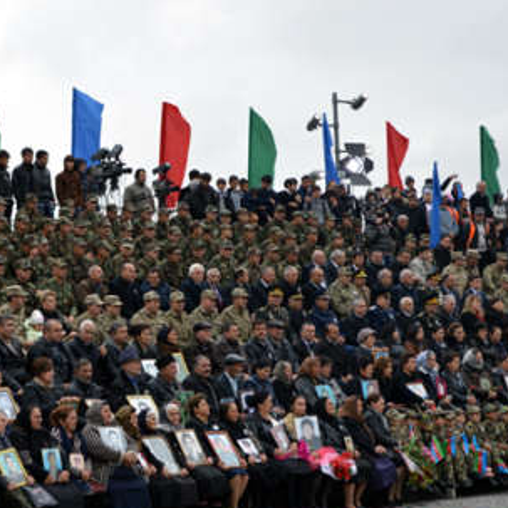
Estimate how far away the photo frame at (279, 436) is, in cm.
1303.1
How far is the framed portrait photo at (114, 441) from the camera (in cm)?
1129.7
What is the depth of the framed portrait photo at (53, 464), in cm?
1079.7
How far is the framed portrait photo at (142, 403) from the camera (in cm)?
1227.3
